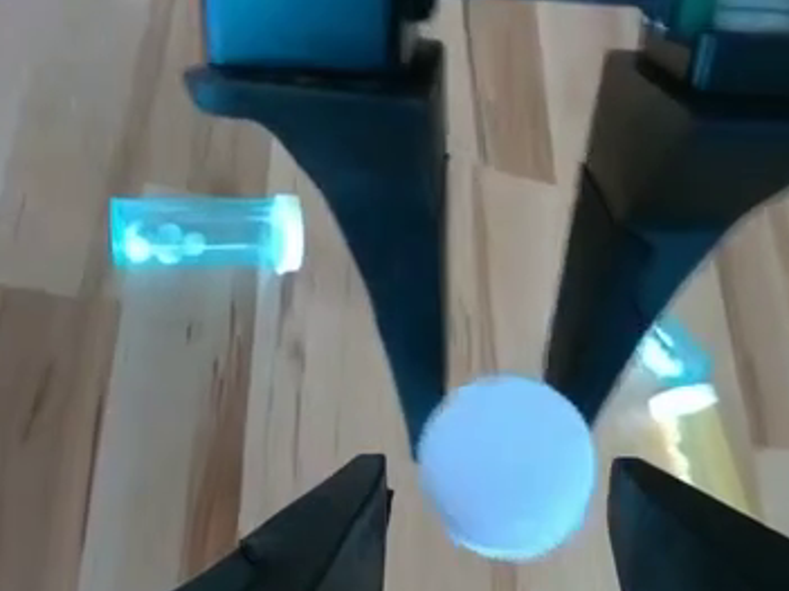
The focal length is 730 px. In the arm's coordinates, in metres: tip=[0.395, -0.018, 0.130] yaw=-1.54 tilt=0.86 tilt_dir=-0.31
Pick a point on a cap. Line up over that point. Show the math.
Cap: pixel (504, 468)
Spot straight below the gripper: (512, 492)
Offset right in the image ≈ -0.005 m
Offset up in the image ≈ 0.001 m
Image right, in the arm's axes = (cos(yaw), sin(yaw)) = (cos(-1.54), sin(-1.54)) = (0.031, -1.000)
Image up, in the arm's axes = (-sin(yaw), cos(yaw)) = (1.000, 0.031)
Move = offset right × image right + offset up × image up = -0.005 × (0.031, -1.000) + 0.001 × (1.000, 0.031) = (0.001, 0.005) m
Goal = tip + move = (0.395, -0.018) + (0.001, 0.005) = (0.396, -0.013) m
Distance to move = √(0.001² + 0.005²) = 0.005 m
Lined up before moving (within 0.02 m)? 0.005 < 0.02, so yes
